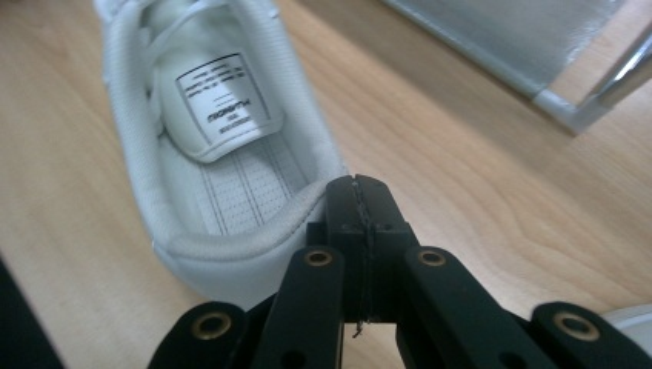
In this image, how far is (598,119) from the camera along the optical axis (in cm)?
19.6

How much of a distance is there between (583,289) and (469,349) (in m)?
0.176

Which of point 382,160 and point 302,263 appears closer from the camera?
point 302,263

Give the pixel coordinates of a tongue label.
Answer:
[223, 103]

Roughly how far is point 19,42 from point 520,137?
368 mm

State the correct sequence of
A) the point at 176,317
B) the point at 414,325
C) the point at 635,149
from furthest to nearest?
the point at 635,149, the point at 176,317, the point at 414,325

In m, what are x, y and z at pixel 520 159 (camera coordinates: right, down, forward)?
(0.121, -0.016, 0.205)

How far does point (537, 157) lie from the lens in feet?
0.671

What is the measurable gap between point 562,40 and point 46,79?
36.9 centimetres

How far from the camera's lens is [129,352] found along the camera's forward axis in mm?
173

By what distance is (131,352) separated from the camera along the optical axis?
0.566ft

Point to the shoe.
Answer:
[223, 154]

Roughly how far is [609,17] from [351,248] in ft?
0.945

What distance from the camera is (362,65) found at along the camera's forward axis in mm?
235

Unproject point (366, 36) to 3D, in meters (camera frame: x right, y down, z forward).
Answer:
(0.031, -0.109, 0.244)

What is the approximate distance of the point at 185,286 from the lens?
0.603ft

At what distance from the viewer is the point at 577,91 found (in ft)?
0.715

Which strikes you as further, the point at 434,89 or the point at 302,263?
the point at 434,89

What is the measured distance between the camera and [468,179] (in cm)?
20.1
